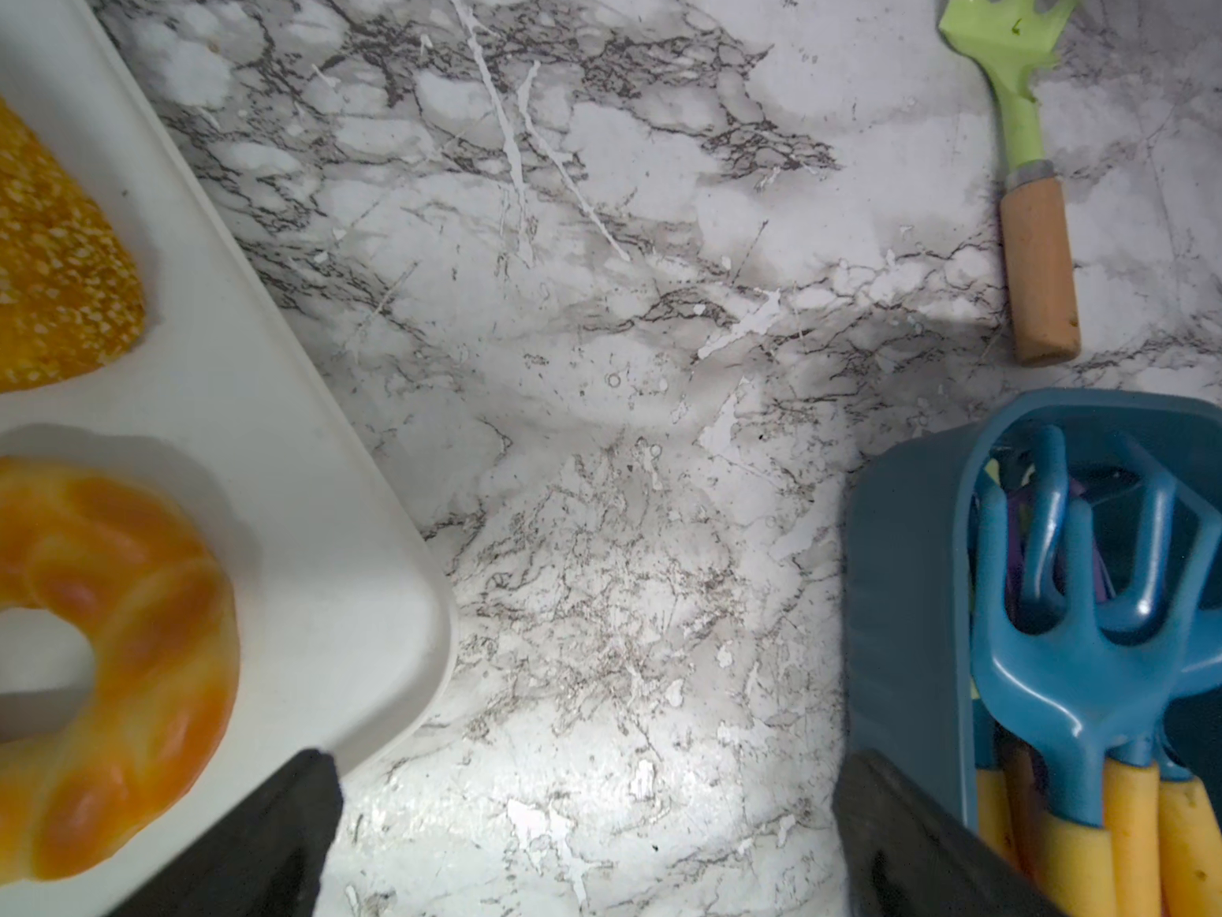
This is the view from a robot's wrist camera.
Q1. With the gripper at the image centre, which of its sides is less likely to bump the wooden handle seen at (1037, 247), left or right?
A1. left

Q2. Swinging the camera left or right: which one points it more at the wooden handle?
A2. right

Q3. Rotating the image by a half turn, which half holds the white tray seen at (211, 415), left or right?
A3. right

